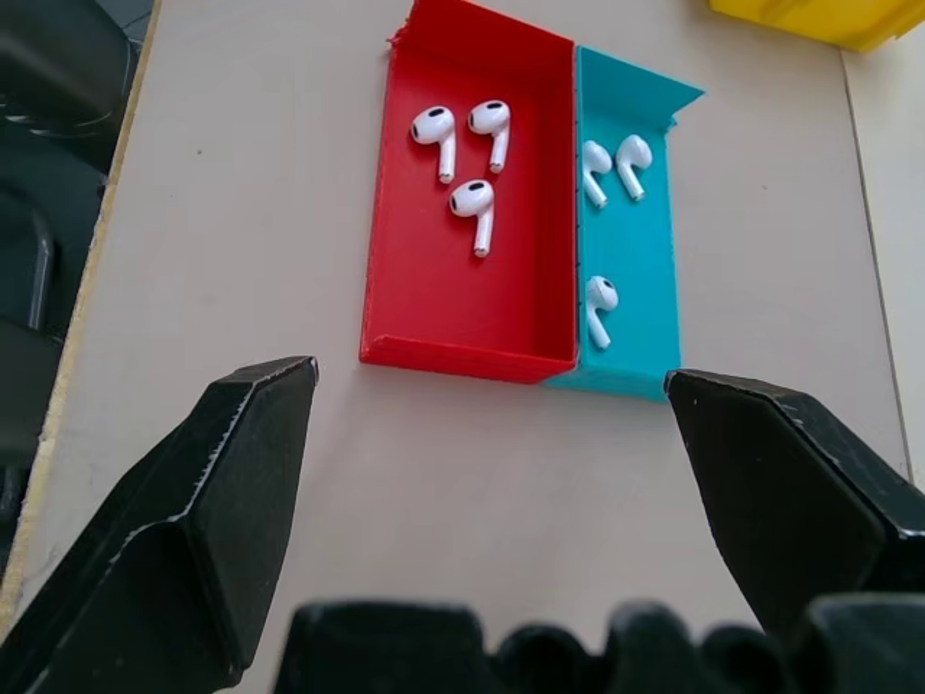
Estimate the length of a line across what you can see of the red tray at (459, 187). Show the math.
Actual size ≈ 8.0 cm
Edge pixels: (377, 180), (574, 199)
Size in the image = √((574 - 377)² + (199 - 180)²) = 198 px
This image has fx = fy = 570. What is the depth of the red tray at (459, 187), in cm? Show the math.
Distance = focal length × actual size / size in the image = 570 × 8.0 / 198 = 23.0 cm
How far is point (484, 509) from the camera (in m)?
0.21
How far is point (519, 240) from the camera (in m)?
0.25
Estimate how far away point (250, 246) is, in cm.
20.8
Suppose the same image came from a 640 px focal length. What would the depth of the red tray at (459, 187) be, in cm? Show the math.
Distance = focal length × actual size / size in the image = 640 × 8.0 / 198 = 25.9 cm
